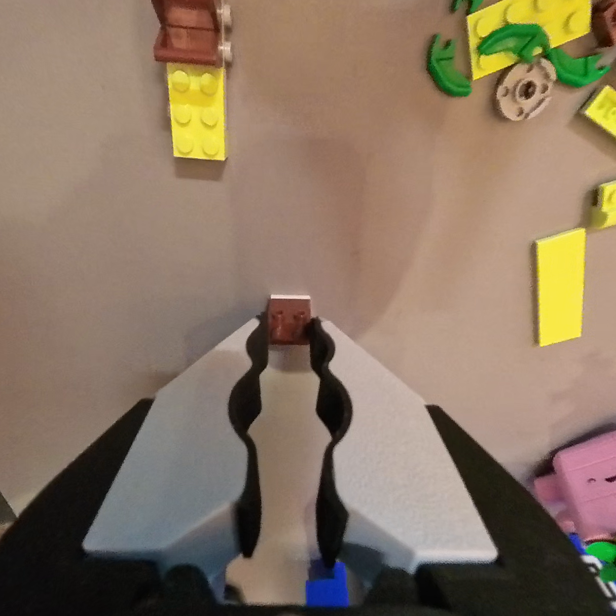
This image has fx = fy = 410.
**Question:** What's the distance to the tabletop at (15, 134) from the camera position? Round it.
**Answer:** 0.14 m.

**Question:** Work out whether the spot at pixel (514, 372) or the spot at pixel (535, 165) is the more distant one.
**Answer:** The spot at pixel (514, 372).

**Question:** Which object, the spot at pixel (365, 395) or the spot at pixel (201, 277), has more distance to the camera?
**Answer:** The spot at pixel (201, 277).

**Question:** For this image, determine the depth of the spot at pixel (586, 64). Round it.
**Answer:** 0.13 m.

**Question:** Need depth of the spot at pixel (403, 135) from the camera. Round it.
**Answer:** 0.14 m.

